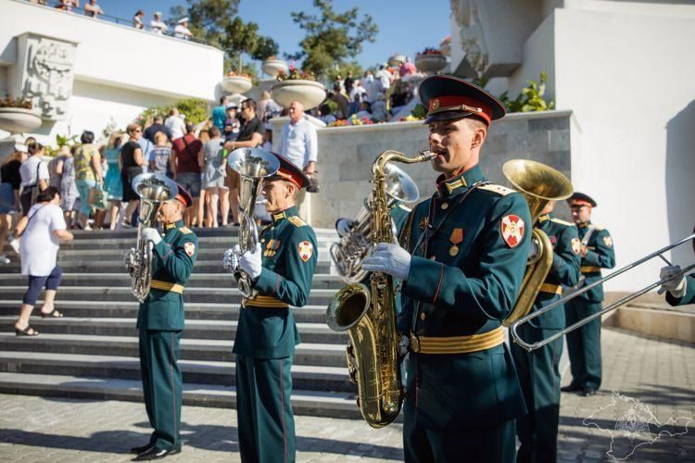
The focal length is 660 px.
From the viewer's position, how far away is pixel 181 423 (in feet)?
21.9

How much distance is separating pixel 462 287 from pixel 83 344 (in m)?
8.08

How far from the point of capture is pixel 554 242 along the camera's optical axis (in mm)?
6285

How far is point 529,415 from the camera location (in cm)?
527

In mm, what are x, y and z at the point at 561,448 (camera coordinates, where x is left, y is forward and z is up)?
(-1909, 5863, -1942)

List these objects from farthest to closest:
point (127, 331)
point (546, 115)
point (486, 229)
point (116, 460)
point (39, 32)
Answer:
point (39, 32), point (546, 115), point (127, 331), point (116, 460), point (486, 229)

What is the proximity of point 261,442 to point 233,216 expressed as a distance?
846cm

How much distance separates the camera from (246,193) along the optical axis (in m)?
4.57

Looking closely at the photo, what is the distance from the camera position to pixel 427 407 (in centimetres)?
289

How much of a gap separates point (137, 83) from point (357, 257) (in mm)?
29314

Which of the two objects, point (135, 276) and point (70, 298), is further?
point (70, 298)

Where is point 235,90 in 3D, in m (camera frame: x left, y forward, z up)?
(5.62, 33.03, 7.12)

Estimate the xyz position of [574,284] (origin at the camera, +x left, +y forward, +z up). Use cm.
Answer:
(-212, 613, -50)

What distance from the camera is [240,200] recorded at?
4.64m

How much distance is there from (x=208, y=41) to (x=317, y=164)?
1391 inches

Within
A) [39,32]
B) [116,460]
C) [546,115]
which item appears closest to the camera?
[116,460]

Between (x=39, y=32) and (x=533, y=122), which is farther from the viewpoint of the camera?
(x=39, y=32)

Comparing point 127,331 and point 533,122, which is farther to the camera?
point 533,122

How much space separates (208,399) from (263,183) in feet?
11.2

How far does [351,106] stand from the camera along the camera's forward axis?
21.2 metres

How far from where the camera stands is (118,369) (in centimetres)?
847

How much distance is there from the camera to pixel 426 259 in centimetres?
274

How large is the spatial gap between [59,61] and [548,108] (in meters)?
23.6
